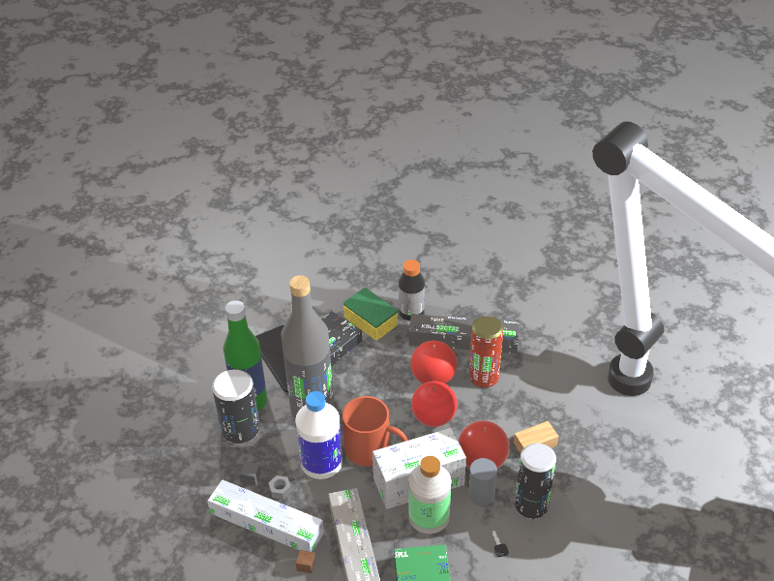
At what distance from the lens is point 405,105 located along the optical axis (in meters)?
2.469

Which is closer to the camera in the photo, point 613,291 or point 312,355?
point 312,355

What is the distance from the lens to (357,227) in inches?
85.42

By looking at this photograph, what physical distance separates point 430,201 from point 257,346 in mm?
626

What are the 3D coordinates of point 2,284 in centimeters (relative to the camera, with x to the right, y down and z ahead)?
(-74.7, -1.2, 206.7)

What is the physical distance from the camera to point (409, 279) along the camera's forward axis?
6.286 ft

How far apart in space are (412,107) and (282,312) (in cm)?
70.0

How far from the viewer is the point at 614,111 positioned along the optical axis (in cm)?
243.8

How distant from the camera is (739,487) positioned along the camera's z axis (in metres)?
1.709

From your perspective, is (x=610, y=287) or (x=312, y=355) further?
(x=610, y=287)

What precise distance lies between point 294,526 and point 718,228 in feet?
2.521

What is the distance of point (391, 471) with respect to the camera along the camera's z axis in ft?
5.418

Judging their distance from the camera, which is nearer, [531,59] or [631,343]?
[631,343]

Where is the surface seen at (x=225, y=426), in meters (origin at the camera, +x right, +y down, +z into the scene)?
(-0.266, 0.224, 1.754)

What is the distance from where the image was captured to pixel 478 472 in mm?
1654

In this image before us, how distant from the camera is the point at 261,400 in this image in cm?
182.5

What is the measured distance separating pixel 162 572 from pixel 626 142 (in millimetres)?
947

